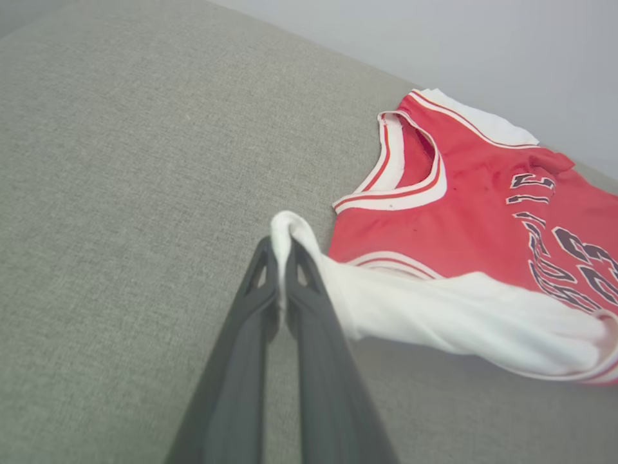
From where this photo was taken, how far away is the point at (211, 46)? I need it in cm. 32.3 cm from the camera.
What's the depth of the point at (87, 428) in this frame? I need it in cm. It's 13.9 cm away.
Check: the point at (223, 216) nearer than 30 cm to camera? Yes.
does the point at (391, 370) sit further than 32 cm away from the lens No.
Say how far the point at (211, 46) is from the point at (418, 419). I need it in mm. Roughly 374 mm in a straight line.
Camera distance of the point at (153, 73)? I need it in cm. The camera is 27.0 cm from the point at (153, 73).
